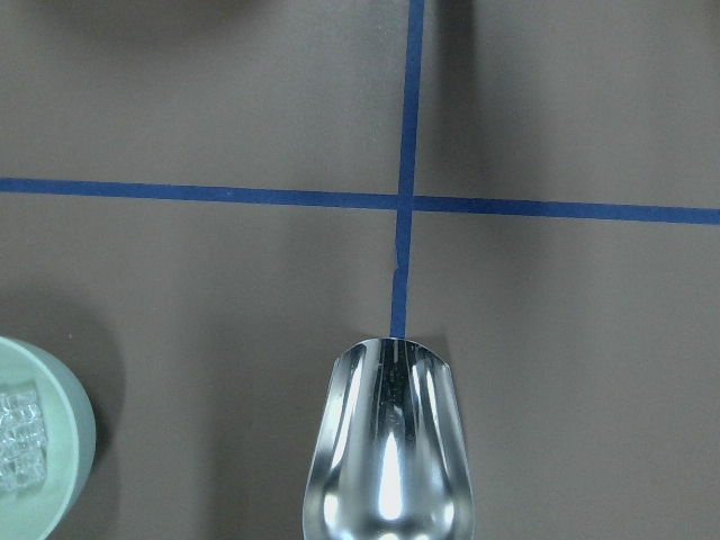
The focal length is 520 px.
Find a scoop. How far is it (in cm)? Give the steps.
Position in the image: (388, 451)
Edge pixels: (317, 438), (464, 438)
Span in the image = 464 - 317 = 147 px
Real span ~ 9.0 cm
Depth = focal length * real span / span in the image = 520 * 9.0 / 147 = 31.8 cm
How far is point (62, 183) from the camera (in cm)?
36.2
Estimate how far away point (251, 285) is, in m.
0.351
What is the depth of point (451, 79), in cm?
35.0
